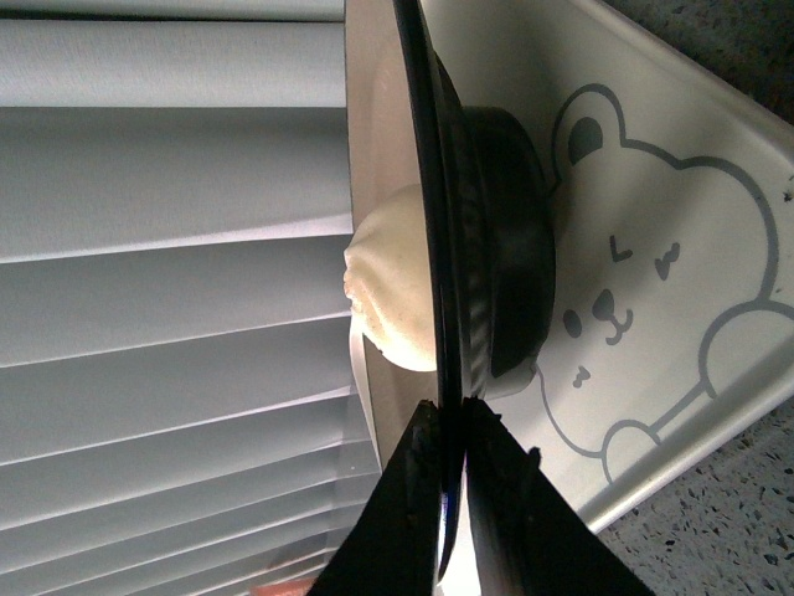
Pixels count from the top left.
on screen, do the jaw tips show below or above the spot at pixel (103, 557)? above
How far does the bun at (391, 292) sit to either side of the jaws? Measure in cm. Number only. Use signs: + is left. 1
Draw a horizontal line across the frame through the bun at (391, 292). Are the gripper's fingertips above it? no
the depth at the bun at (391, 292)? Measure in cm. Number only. 16
